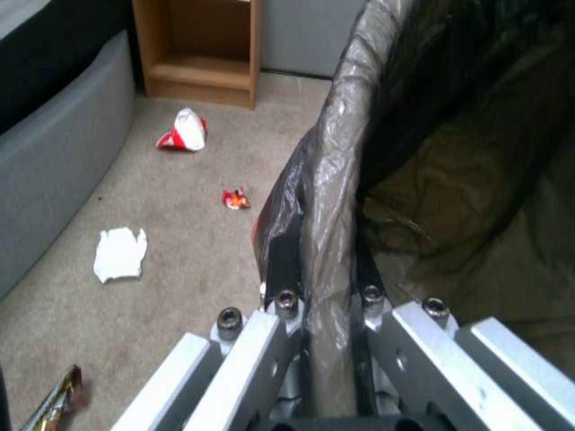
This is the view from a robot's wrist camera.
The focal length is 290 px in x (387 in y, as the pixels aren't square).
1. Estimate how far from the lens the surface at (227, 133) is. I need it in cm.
95.1 cm
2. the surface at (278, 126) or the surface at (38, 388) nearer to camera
The surface at (38, 388)
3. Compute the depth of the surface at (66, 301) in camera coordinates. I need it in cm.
53.8 cm
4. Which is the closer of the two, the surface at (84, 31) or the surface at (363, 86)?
The surface at (363, 86)
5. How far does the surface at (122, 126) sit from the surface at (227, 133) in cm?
30.0 cm
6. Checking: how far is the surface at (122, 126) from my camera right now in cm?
80.8 cm
